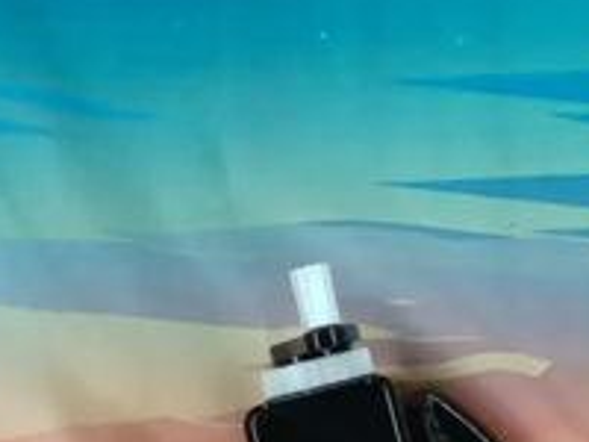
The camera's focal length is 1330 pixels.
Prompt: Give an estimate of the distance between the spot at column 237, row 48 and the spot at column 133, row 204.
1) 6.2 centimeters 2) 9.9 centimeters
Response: 1

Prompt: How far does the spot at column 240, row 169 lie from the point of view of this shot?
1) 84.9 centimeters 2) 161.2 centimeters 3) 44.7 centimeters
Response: 3

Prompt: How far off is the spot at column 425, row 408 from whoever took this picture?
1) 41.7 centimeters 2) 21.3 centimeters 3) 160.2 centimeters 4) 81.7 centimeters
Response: 1

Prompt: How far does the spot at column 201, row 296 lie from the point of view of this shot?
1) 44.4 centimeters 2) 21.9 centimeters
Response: 1

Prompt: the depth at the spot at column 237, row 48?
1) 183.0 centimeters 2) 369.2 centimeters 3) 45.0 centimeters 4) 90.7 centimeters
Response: 3

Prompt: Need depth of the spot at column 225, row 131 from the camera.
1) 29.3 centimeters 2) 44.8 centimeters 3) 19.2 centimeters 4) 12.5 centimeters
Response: 2

